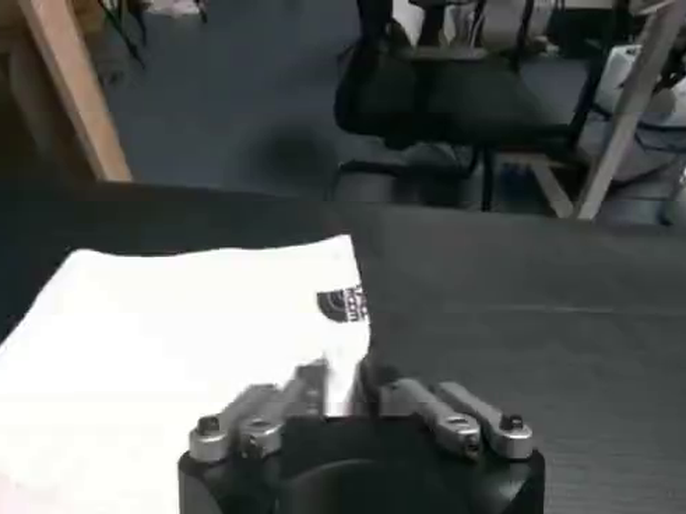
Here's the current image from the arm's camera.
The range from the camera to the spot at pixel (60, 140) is 0.990 metres.
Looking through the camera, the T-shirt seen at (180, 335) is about 0.244 metres away.
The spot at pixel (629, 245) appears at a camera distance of 0.307 metres.
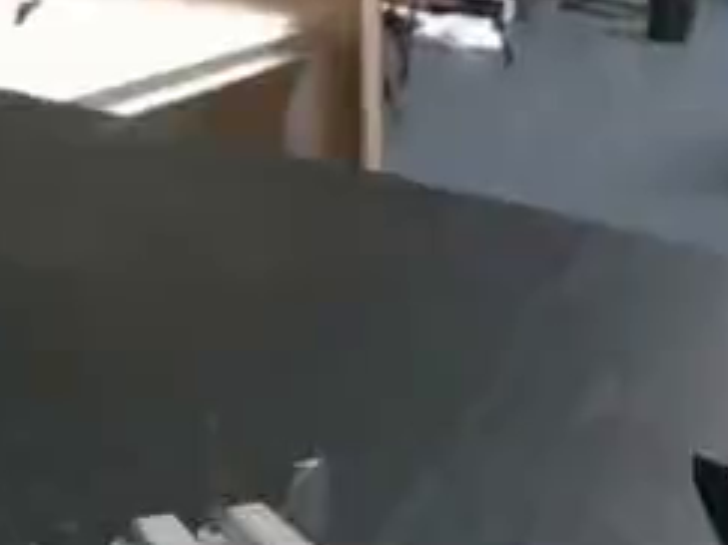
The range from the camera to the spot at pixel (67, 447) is 0.424 metres.
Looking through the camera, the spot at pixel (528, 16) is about 5.519 metres away.
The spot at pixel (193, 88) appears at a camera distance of 1.148 metres.
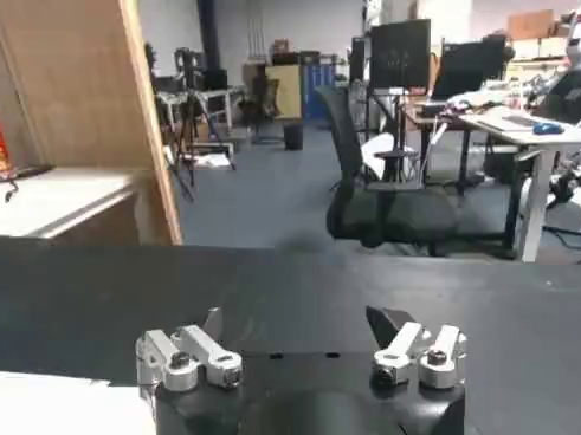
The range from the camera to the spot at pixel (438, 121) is 2.049 metres.
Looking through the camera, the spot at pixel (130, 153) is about 1.567 metres away.
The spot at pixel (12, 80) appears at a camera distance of 1.465 metres.
